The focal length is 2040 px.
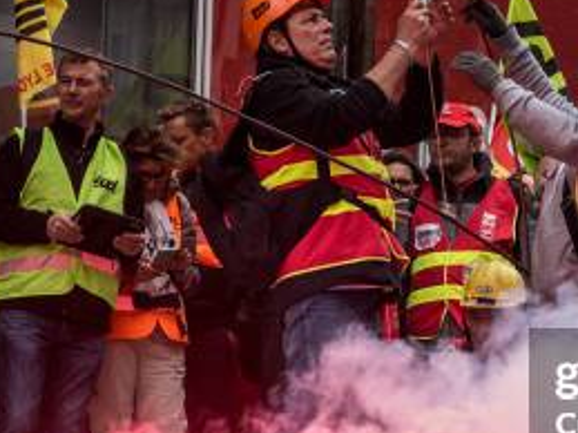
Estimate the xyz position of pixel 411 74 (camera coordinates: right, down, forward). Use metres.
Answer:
(0.40, -0.46, 6.58)

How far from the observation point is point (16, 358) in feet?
23.2

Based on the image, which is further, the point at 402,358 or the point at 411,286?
the point at 411,286

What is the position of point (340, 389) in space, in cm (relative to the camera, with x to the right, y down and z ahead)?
(15, 51, 599)

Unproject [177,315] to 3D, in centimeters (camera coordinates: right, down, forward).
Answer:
(-41, 36, 747)

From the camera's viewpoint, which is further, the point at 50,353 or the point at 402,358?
the point at 50,353

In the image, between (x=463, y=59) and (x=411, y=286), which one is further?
(x=411, y=286)

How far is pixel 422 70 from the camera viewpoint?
21.6 feet

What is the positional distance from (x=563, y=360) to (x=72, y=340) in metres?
1.99

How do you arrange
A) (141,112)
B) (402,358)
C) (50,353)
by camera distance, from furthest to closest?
(141,112) → (50,353) → (402,358)

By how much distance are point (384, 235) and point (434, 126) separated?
1.52 feet

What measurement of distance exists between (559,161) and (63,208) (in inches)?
75.2

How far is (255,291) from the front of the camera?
6334 mm

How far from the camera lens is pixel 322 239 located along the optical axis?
6.16 m

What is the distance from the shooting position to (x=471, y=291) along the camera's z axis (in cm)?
646

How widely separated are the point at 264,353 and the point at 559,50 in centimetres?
866

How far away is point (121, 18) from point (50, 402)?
15.9ft

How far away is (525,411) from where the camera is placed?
5.90m

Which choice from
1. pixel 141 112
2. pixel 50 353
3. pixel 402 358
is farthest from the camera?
pixel 141 112

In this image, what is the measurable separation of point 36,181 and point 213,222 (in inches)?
39.9

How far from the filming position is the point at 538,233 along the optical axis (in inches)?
252

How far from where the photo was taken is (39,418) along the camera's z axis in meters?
7.14

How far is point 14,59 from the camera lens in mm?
10918
